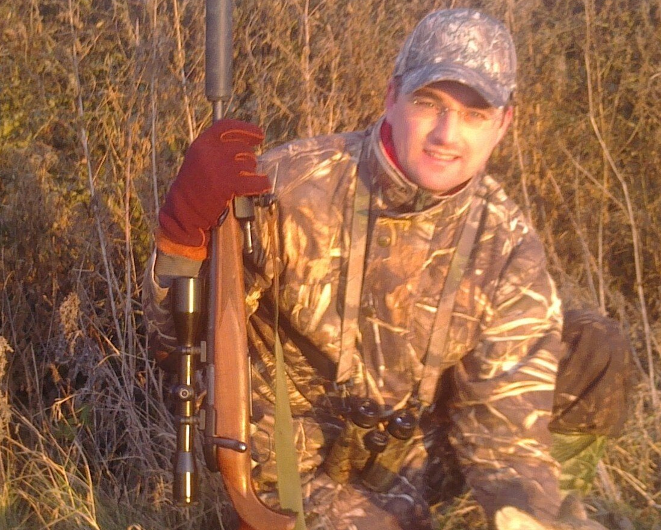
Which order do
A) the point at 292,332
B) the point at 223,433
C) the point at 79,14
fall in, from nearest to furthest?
the point at 223,433, the point at 292,332, the point at 79,14

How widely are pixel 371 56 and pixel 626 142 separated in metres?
1.64

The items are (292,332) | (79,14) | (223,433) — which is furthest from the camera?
(79,14)

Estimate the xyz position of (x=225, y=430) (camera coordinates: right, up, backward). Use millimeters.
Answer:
(-344, -541, -3736)

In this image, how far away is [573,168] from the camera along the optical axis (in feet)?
21.7

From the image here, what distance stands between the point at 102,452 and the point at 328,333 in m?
1.73

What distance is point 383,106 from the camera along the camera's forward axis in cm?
555

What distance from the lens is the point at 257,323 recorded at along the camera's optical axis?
4.53 m

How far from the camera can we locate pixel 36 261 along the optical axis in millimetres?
5864

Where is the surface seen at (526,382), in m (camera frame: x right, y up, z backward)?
(0.69, -0.41, -4.04)

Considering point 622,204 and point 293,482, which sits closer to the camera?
point 293,482

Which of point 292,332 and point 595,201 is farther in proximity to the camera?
point 595,201

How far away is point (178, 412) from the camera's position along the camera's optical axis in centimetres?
391

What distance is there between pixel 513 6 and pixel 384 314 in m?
2.70

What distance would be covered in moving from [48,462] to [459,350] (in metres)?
1.81

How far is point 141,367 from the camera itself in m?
5.59

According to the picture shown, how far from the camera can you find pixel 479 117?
4069 millimetres

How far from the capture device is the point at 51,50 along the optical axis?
19.2ft

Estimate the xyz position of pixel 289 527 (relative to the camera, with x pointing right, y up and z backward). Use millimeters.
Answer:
(-131, -847, -3664)

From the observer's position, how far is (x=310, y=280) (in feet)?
14.1

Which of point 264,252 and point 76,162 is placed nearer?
point 264,252

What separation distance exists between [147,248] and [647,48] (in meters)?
3.00

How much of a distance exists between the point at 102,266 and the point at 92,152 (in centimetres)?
60
